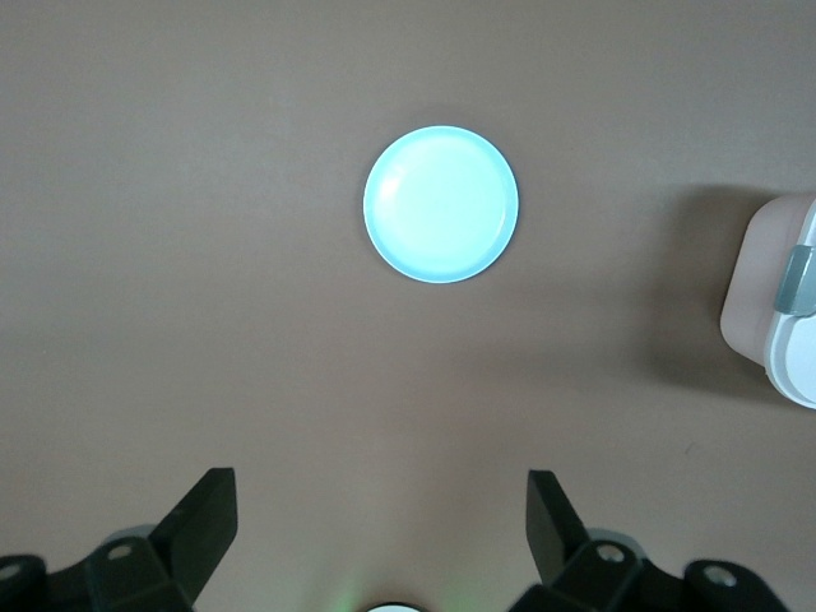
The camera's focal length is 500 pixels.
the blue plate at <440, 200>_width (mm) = 187
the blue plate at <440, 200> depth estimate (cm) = 60.3
